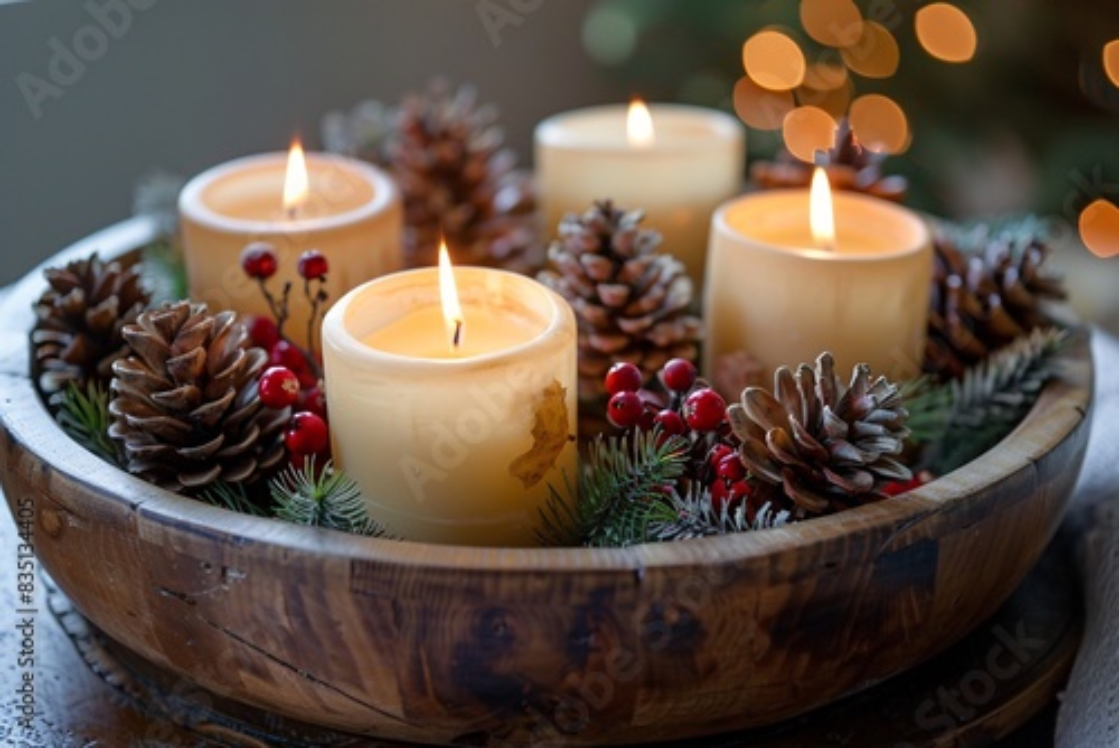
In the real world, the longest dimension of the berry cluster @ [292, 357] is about 6.7cm.
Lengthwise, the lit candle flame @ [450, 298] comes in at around 3.2cm.
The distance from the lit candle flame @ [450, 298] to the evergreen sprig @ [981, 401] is 17.7cm.
